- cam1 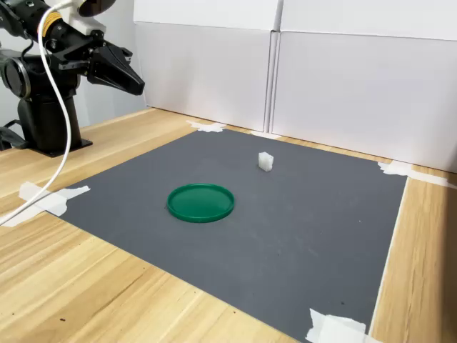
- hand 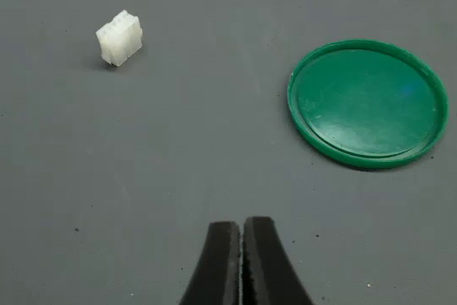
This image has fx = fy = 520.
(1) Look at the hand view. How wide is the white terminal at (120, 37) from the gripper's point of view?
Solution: I'd say 0.030 m.
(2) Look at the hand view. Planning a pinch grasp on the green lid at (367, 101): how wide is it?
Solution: It measures about 0.086 m.
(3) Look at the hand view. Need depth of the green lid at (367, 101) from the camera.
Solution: Maybe 0.291 m.
